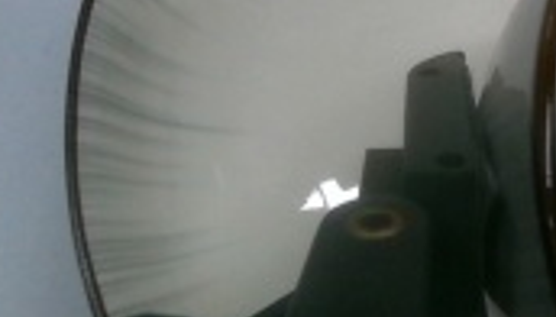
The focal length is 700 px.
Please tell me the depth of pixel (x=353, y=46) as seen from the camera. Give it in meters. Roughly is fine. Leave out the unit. 0.14
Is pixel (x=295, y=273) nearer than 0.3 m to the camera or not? yes
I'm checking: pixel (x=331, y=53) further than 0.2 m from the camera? no
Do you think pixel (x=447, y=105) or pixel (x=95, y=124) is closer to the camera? pixel (x=447, y=105)
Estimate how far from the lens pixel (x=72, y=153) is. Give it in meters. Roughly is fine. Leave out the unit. 0.11
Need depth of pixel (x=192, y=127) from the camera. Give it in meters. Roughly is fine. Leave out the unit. 0.13
